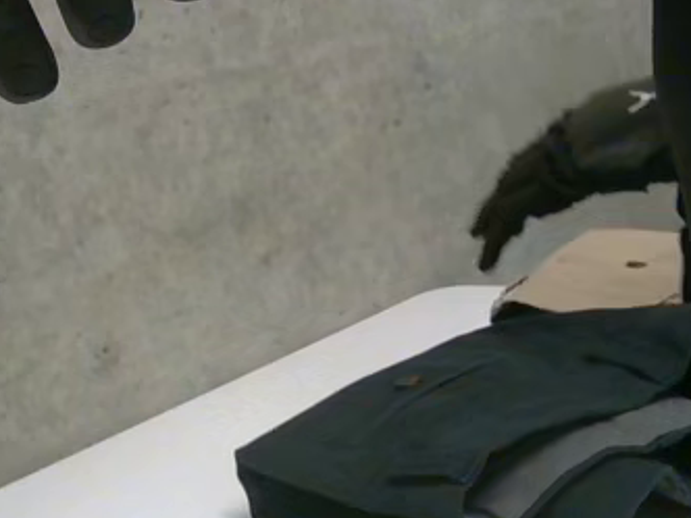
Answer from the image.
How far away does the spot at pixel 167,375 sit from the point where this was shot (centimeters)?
The depth is 78.8 cm.
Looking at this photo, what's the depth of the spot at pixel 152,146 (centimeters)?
78.3 cm, roughly.
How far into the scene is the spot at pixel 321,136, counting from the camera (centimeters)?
Roughly 91.9 cm from the viewpoint.
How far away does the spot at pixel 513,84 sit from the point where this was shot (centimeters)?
114.4 cm.
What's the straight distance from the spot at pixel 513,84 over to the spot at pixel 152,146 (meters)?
Straight line: 0.568 m.
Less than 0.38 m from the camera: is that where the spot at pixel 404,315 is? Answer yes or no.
no
